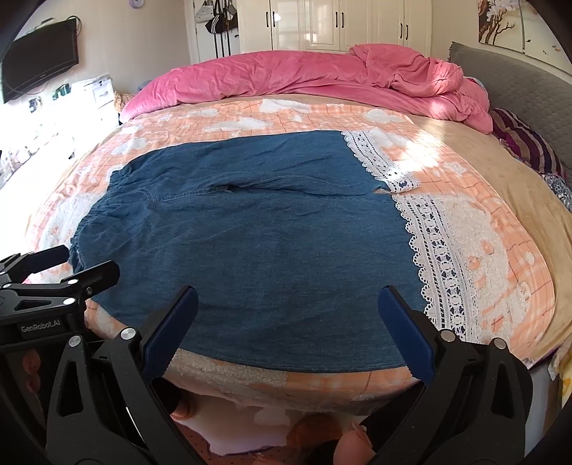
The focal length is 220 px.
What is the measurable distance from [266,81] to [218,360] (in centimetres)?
91.9

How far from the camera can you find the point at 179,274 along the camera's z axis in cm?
19.0

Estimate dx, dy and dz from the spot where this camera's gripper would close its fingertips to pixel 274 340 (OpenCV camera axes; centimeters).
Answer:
(-1.0, 5.1, 2.6)

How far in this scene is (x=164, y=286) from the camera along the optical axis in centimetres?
18.2

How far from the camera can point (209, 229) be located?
226 millimetres

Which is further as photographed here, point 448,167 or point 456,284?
point 448,167

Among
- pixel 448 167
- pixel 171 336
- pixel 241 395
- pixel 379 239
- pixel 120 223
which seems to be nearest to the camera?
pixel 171 336

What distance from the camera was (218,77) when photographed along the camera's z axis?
72.7 cm

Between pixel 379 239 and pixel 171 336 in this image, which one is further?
pixel 379 239

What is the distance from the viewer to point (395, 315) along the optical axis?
0.084m

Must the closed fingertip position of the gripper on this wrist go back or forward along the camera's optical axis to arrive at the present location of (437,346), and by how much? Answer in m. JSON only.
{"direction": "back", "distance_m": 0.073}

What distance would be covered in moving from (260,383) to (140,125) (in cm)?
86.1

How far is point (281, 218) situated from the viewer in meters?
0.234

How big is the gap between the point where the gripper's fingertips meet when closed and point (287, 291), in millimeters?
52

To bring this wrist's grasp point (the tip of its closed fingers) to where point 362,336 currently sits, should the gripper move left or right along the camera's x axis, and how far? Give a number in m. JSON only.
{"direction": "right", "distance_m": 0.060}

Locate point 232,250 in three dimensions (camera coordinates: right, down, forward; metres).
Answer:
(-0.051, 0.021, 0.208)

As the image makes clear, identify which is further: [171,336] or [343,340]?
[343,340]

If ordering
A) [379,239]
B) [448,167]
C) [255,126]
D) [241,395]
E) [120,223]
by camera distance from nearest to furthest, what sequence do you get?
[241,395] → [379,239] → [120,223] → [448,167] → [255,126]

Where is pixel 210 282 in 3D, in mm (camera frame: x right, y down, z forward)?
(-68, 48, 186)

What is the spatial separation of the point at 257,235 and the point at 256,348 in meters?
0.109

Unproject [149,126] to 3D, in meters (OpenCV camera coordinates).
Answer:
(-0.462, -0.348, 0.587)

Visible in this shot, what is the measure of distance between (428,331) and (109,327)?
287 mm

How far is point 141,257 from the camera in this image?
7.99 inches

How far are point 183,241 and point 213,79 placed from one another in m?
0.835

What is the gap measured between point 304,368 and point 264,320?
51 millimetres

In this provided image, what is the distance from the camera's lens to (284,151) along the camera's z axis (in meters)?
0.358

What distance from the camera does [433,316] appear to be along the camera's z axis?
0.148 metres
